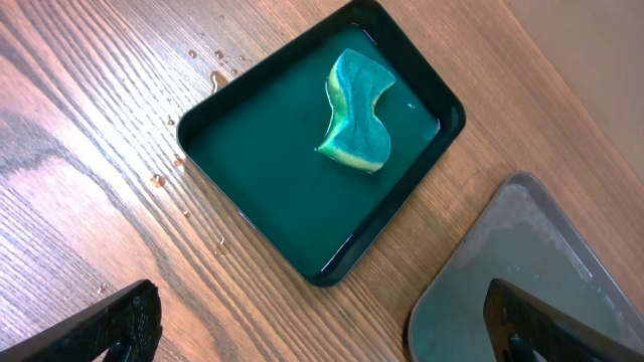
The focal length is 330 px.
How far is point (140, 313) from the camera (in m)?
0.086
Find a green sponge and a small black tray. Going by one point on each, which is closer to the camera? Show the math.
Green sponge: at (356, 144), depth ~ 31.7 cm
Small black tray: at (363, 14), depth ~ 36.2 cm
Depths: 31.7 < 36.2
Answer: green sponge
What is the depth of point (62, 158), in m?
0.253
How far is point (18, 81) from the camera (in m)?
0.253
